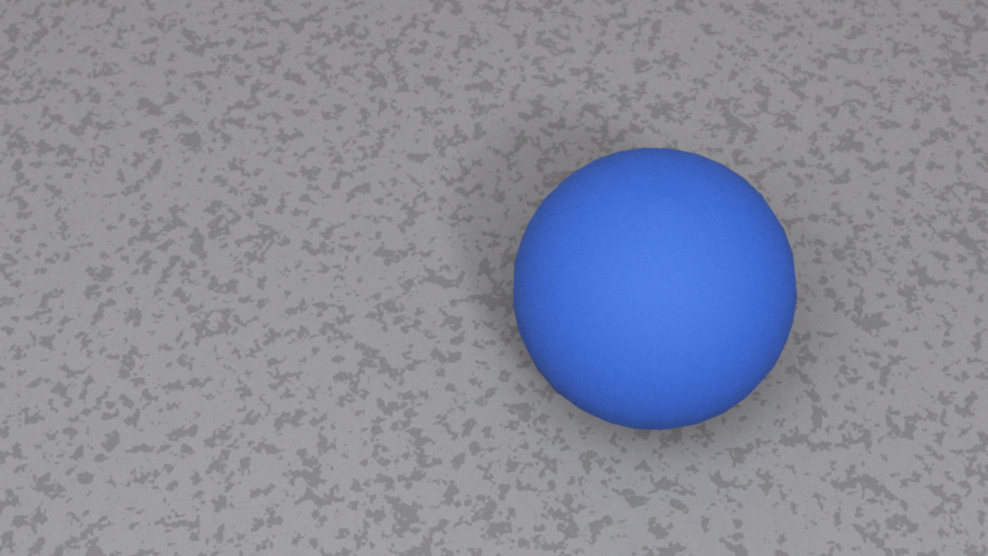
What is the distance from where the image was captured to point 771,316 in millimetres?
272

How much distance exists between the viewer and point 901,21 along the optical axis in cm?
37.1

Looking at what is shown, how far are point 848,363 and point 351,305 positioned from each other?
11.0cm

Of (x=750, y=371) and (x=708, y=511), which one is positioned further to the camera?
(x=708, y=511)

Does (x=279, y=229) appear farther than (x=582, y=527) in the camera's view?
Yes

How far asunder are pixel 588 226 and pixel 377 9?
128mm

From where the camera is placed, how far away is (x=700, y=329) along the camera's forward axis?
0.264 metres

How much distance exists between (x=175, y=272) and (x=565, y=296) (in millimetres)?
103

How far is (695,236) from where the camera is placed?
265mm

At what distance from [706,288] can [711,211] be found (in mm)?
15

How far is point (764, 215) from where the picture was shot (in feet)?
0.907

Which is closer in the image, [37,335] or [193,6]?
[37,335]

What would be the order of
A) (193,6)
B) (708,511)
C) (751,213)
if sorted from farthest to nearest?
(193,6) → (708,511) → (751,213)

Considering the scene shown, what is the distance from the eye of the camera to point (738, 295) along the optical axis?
0.266 metres

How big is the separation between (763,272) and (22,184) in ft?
0.583

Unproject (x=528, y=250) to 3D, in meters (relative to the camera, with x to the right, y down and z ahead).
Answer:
(0.007, -0.005, 0.281)

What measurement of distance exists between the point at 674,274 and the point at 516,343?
0.063 meters

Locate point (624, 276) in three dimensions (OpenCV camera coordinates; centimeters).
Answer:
(2.4, 0.0, 26.4)

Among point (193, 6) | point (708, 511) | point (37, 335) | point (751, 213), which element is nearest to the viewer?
point (751, 213)

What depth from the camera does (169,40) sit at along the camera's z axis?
36.6 cm

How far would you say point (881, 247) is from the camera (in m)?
0.332

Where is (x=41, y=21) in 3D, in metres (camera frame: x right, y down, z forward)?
(-0.116, -0.066, 0.370)

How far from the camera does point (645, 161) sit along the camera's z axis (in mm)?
277
